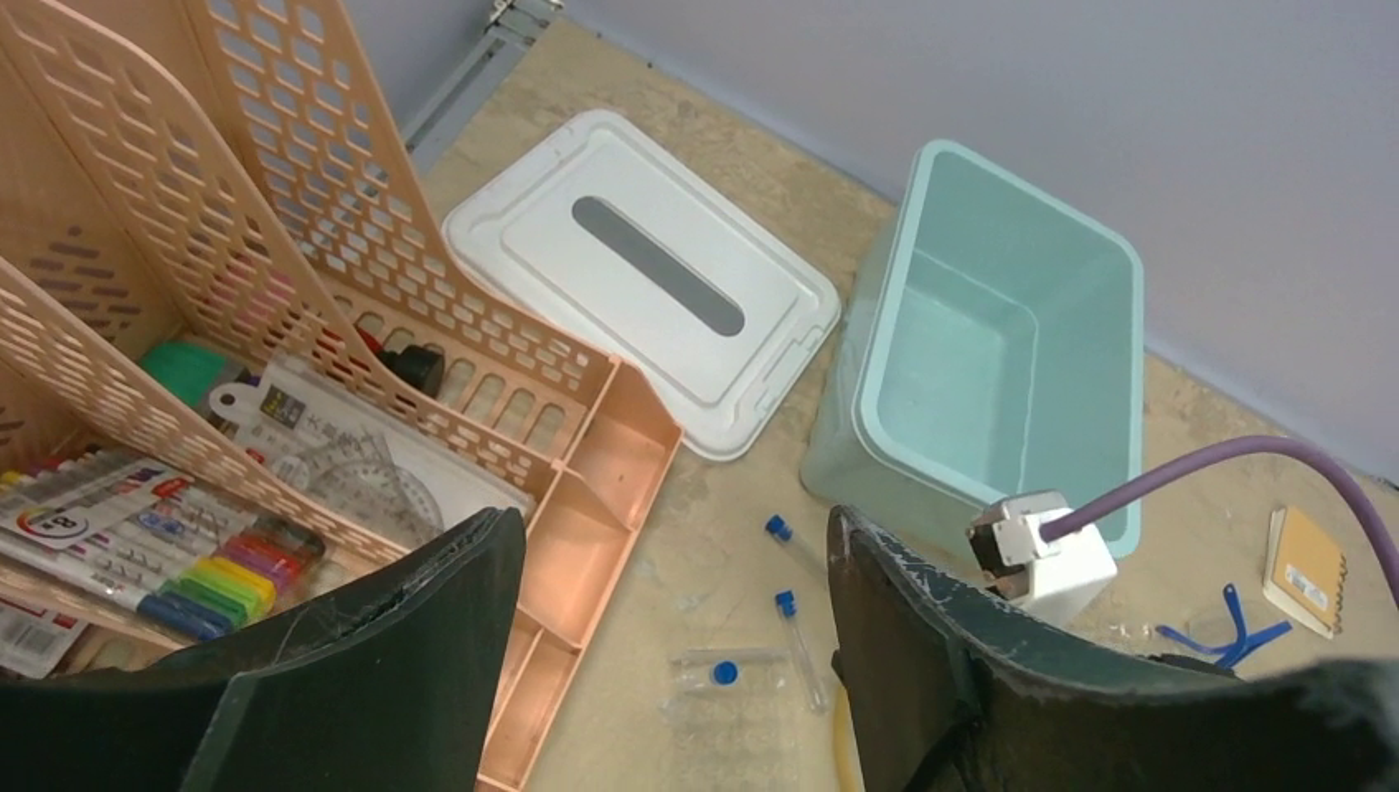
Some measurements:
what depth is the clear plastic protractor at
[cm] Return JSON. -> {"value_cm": 43.2}
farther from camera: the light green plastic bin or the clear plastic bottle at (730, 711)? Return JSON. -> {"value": "light green plastic bin"}
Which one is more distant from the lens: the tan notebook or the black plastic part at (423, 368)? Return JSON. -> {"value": "tan notebook"}
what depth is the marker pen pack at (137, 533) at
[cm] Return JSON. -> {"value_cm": 35.7}
